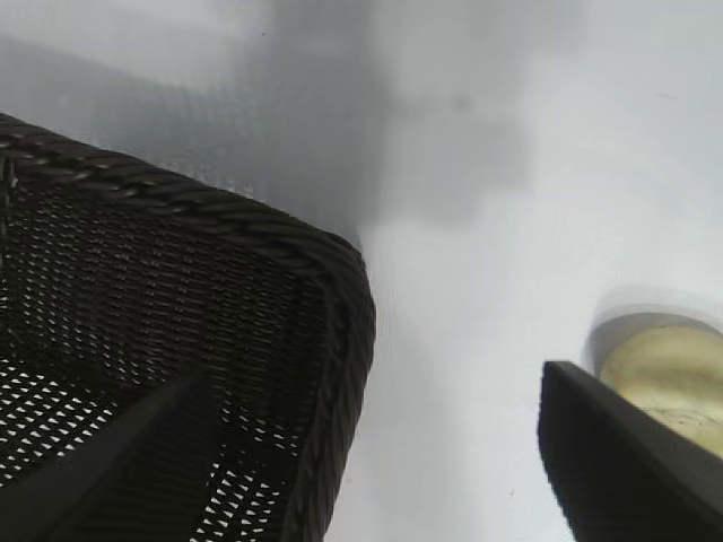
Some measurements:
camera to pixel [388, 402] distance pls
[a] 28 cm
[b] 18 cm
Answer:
[a]
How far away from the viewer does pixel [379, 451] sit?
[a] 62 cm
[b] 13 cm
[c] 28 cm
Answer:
[c]
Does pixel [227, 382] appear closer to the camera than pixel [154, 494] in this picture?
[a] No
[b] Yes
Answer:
[a]
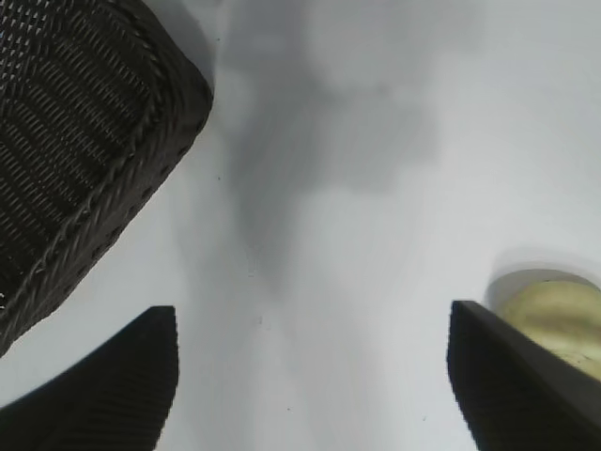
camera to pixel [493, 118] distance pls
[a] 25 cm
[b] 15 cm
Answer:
[a]
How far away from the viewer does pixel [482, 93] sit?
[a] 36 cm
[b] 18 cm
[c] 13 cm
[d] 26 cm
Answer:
[d]
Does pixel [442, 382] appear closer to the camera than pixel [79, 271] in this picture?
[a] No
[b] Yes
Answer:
[b]
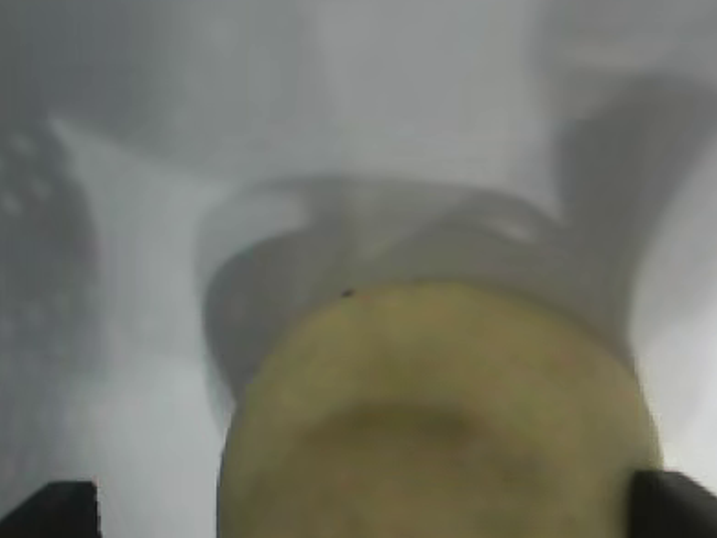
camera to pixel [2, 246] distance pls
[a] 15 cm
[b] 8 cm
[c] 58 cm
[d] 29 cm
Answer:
[a]
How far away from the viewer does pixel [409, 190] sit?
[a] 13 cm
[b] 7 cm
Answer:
[a]
